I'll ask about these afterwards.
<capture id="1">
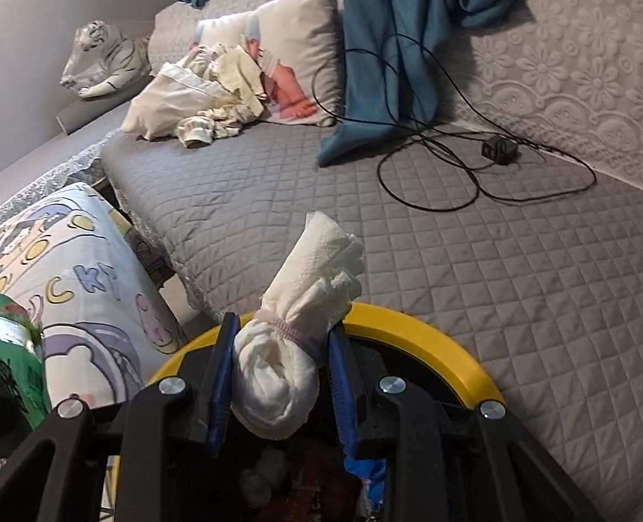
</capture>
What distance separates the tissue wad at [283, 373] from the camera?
10.2cm.
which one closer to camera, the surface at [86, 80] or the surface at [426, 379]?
The surface at [426, 379].
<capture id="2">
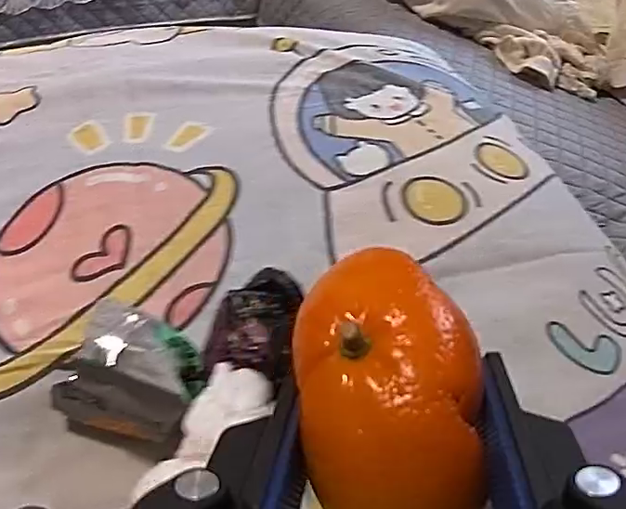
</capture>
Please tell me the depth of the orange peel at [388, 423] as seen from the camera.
9.0cm.
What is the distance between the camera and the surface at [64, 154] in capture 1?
121.6cm.
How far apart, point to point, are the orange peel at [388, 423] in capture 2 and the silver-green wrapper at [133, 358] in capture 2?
15.5cm.
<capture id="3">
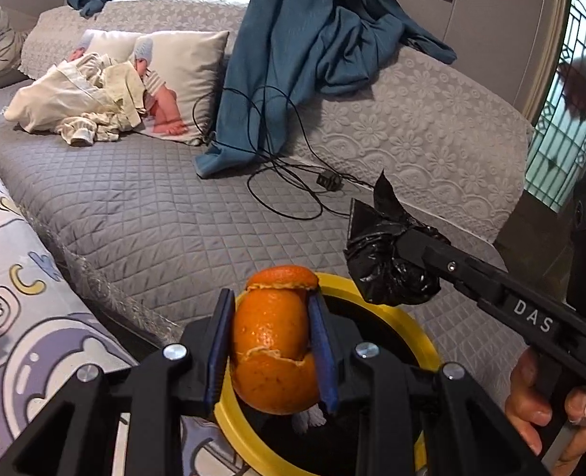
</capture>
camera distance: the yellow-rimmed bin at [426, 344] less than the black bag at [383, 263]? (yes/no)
No.
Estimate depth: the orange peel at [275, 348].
9.1cm.
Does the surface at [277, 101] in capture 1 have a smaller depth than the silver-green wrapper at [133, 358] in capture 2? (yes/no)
No.
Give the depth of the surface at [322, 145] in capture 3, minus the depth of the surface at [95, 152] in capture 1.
-30.7cm.
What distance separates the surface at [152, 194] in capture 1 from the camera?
69.0cm.
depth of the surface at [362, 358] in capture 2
9.9cm.
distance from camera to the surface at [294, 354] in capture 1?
10.5cm.
